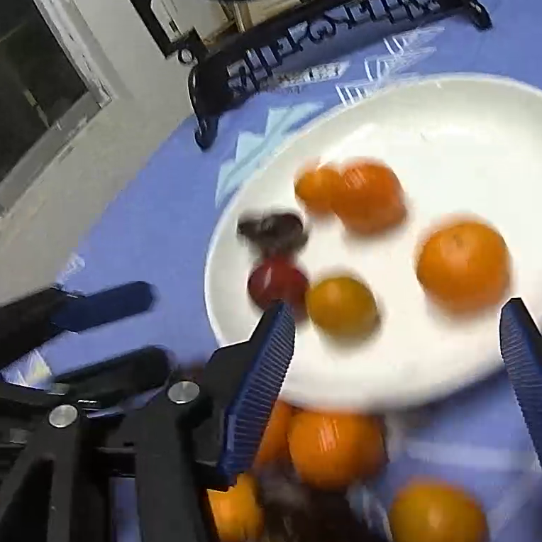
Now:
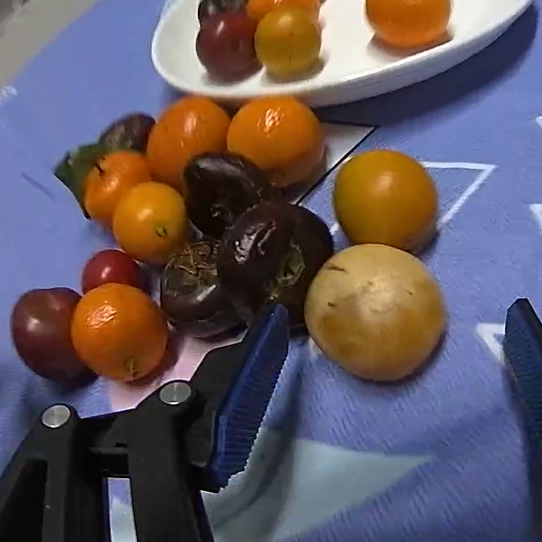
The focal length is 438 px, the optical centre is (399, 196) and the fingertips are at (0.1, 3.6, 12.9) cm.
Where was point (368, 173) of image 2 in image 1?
[420, 509]
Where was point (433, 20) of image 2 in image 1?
[489, 281]
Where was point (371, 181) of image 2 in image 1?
[422, 517]
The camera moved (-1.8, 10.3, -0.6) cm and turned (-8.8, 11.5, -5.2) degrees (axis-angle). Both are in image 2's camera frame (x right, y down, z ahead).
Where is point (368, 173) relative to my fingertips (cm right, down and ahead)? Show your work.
Match in image 1: (420, 509)
Lens distortion: too large to triangulate
Depth ≈ 14.7 cm
Right of the camera = (x - centre x) * depth / focal length = (368 - 399) * 14.7 / 438 = -1.0 cm
Down from the camera = (y - centre y) * depth / focal length = (173 - 196) * 14.7 / 438 = -0.8 cm
Offset = (right, down, depth) - fingertips = (-1.0, -0.8, 14.7) - (0.1, 3.6, 12.9) = (-1.1, -4.4, 1.8) cm
Between the fingers? no
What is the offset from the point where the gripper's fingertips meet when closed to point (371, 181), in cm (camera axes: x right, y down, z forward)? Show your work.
Match in image 1: (422, 517)
Lens distortion: too large to triangulate
Depth ≈ 14.5 cm
Right of the camera = (x - centre x) * depth / focal length = (371 - 399) * 14.5 / 438 = -0.9 cm
Down from the camera = (y - centre y) * depth / focal length = (181 - 196) * 14.5 / 438 = -0.5 cm
Offset = (right, down, depth) - fingertips = (-0.9, -0.5, 14.5) - (0.1, 3.6, 12.9) = (-1.0, -4.1, 1.6) cm
Between the fingers? no
